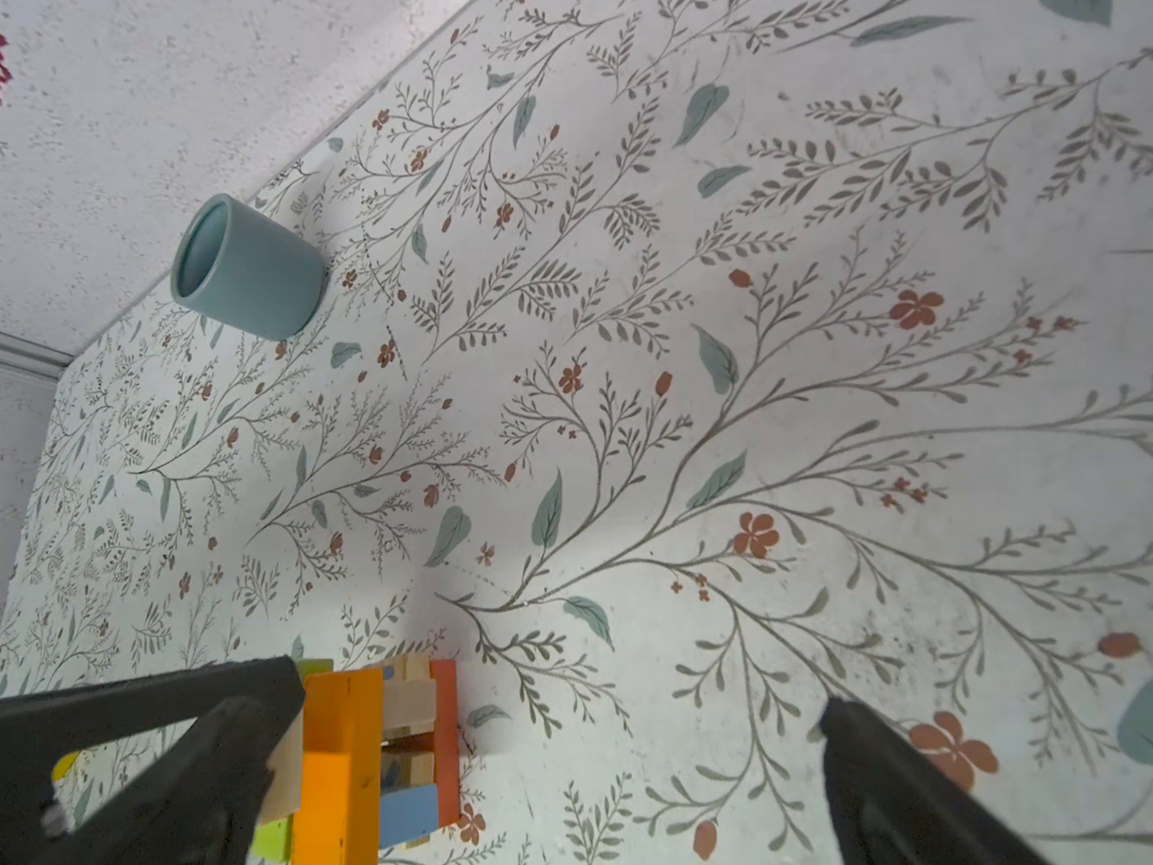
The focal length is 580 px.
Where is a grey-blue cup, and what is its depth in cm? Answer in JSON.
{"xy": [248, 275], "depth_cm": 37.9}
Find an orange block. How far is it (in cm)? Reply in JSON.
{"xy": [335, 823], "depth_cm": 18.7}
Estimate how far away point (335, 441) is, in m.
0.369
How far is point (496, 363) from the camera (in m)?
0.306
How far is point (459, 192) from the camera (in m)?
0.364
